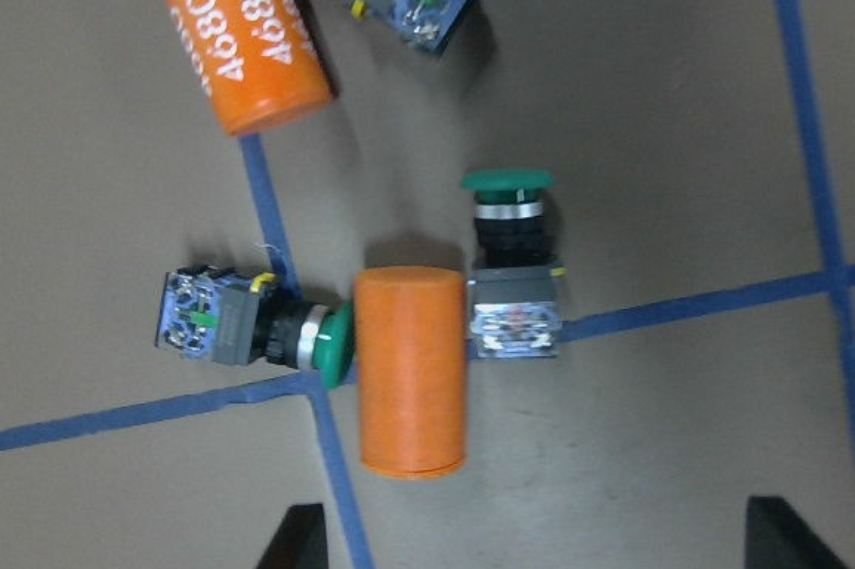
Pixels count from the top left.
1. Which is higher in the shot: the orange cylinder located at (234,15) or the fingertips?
the orange cylinder located at (234,15)
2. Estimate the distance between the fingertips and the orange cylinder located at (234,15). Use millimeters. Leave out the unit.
188
